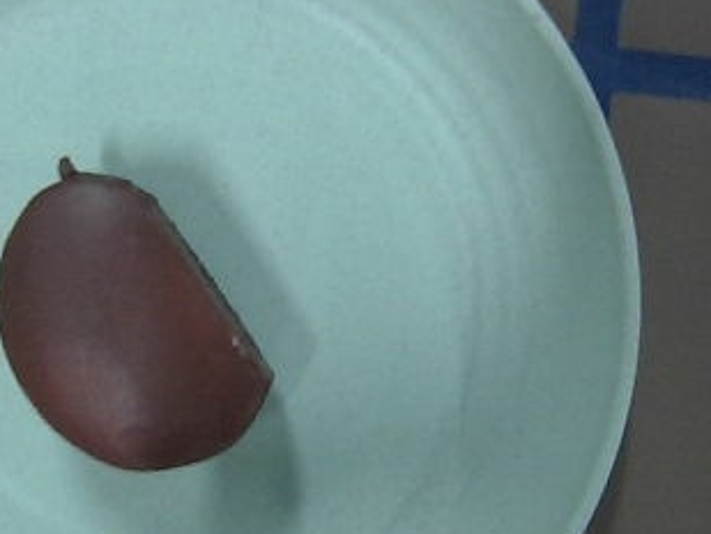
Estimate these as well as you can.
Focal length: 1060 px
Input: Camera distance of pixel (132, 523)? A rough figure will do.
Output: 24 cm
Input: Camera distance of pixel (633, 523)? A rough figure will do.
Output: 24 cm
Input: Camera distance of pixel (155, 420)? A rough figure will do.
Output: 20 cm
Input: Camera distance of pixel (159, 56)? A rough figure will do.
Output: 24 cm
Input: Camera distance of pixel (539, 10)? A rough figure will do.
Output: 22 cm
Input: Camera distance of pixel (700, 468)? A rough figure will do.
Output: 25 cm
